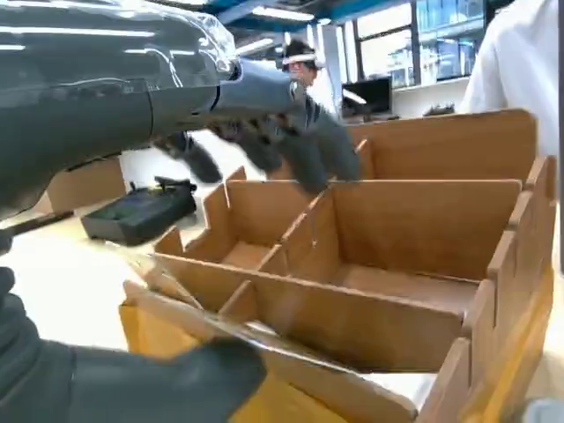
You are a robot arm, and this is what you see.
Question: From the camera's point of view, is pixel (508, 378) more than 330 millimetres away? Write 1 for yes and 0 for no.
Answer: 0

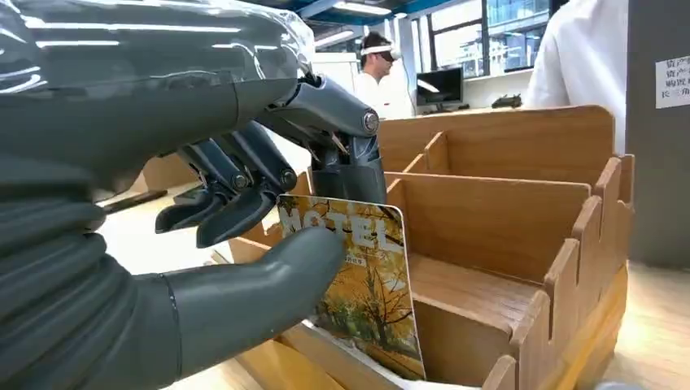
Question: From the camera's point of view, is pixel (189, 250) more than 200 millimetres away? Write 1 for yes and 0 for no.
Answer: 1

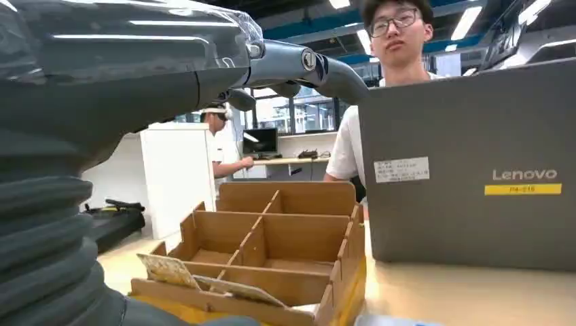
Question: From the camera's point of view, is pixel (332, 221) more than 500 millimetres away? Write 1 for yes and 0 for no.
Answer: 0

